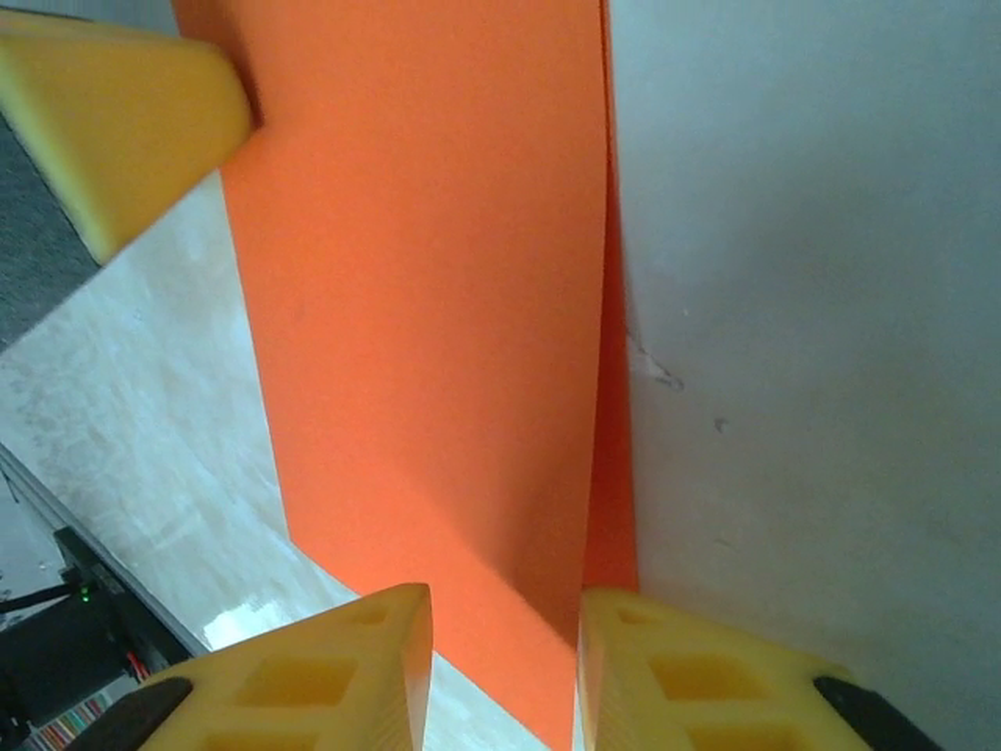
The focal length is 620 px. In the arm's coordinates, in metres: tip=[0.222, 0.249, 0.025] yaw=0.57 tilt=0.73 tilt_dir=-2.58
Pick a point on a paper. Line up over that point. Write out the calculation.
Paper: at (423, 282)
Where the gripper would land: (560, 566)
Error right in the picture ≈ -0.030 m
Error up in the picture ≈ 0.043 m
Picture right, in the arm's axes = (cos(yaw), sin(yaw)) = (cos(0.57), sin(0.57)) = (0.842, 0.540)
Picture up, in the arm's axes = (-sin(yaw), cos(yaw)) = (-0.540, 0.842)
Move = error right · picture right + error up · picture up = -0.030 · (0.842, 0.540) + 0.043 · (-0.540, 0.842) = (-0.048, 0.020) m
Target = tip + move = (0.222, 0.249) + (-0.048, 0.020) = (0.174, 0.269) m
Distance to move = √((-0.048)² + 0.020²) = 0.052 m
Already lined up (within 0.02 m)? 0.052 ≥ 0.02, so no
